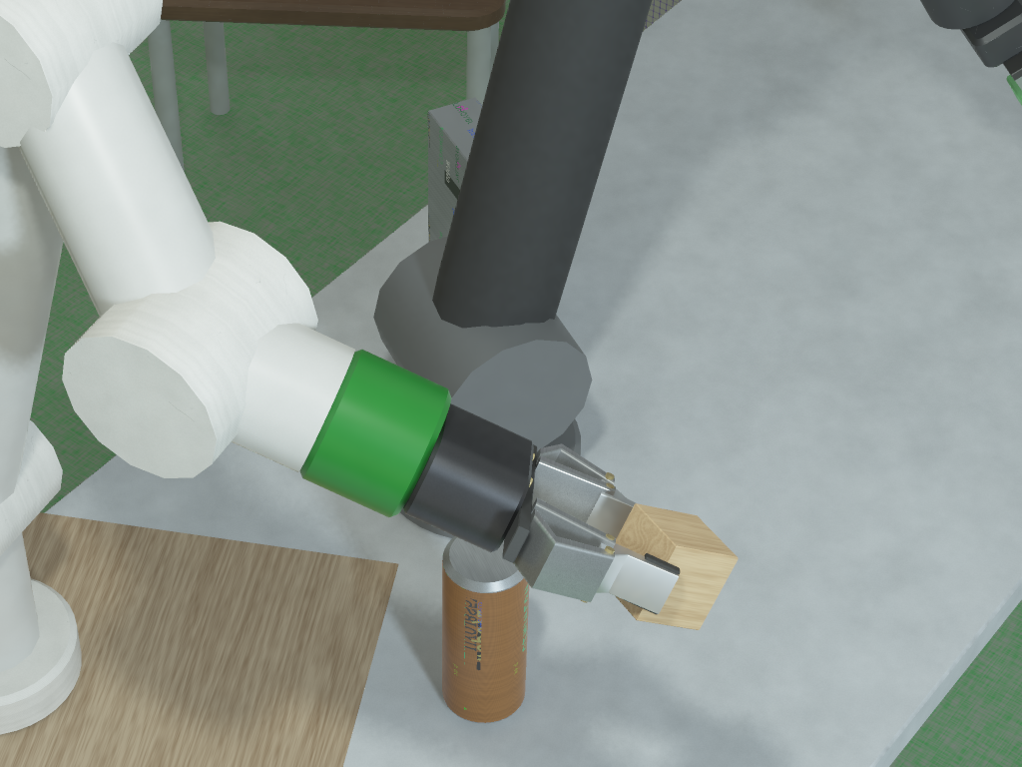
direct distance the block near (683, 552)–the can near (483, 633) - 0.34 meters
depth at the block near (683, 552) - 1.11 meters
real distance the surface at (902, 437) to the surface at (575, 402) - 0.27 meters
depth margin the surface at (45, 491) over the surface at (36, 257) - 0.21 meters
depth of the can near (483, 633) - 1.42 meters
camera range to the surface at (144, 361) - 1.06 meters
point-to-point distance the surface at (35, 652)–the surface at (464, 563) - 0.29 meters
